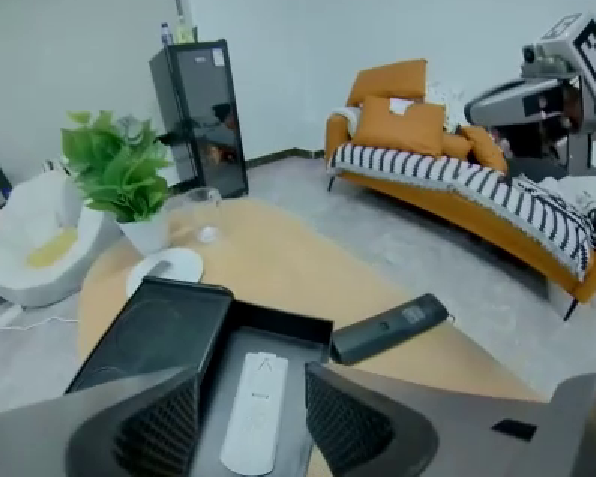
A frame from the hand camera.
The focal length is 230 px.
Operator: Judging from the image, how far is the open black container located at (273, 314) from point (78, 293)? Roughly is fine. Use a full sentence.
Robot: In the real scene, the open black container located at (273, 314) and point (78, 293) are separated by 1268 millimeters, point to point.
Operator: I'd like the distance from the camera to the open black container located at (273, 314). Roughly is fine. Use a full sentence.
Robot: Looking through the camera, the open black container located at (273, 314) is about 267 millimeters away.
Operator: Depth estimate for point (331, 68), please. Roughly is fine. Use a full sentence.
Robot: Point (331, 68) lies at roughly 1875 millimeters from the camera.
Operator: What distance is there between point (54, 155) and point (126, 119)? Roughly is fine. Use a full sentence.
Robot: The real-world distance between point (54, 155) and point (126, 119) is approximately 1616 millimeters.
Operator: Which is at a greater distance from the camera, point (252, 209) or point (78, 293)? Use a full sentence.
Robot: As for point (252, 209) and point (78, 293), the farther away is point (78, 293).
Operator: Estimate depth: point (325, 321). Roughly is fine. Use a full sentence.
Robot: Along the camera's viewing axis, point (325, 321) is 257 millimeters out.
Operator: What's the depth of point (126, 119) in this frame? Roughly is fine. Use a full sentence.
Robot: The range from the camera to point (126, 119) is 370 millimeters.
